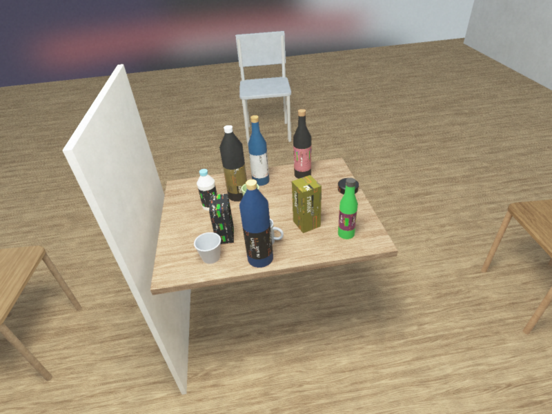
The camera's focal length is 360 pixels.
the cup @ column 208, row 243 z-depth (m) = 1.2
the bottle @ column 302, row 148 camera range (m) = 1.5
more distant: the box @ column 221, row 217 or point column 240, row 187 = point column 240, row 187
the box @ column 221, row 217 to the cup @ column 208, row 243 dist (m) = 0.1
